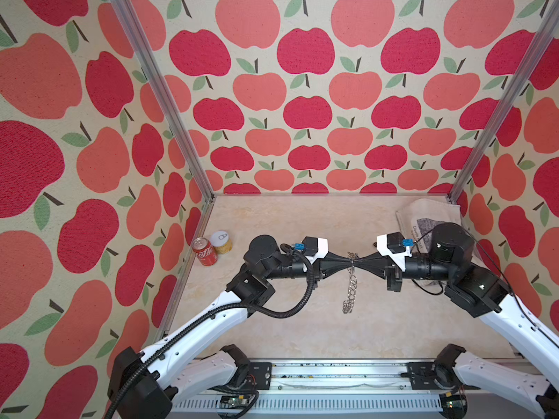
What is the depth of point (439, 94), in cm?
92.7
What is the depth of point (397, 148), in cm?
109.8
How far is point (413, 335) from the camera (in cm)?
82.8
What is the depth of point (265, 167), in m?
1.168
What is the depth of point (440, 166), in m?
1.157
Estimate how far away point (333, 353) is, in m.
0.796
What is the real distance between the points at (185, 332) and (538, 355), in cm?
59.6
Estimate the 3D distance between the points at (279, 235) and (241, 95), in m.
0.557
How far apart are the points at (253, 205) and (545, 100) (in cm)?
112.3
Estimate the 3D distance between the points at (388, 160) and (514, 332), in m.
0.842
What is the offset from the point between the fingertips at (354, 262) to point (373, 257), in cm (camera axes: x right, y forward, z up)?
3.7, -2.7, 1.6
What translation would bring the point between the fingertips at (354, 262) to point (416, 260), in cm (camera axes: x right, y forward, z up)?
12.0, -5.4, 1.4
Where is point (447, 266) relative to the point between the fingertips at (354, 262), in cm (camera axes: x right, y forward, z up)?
17.5, -7.0, 0.4
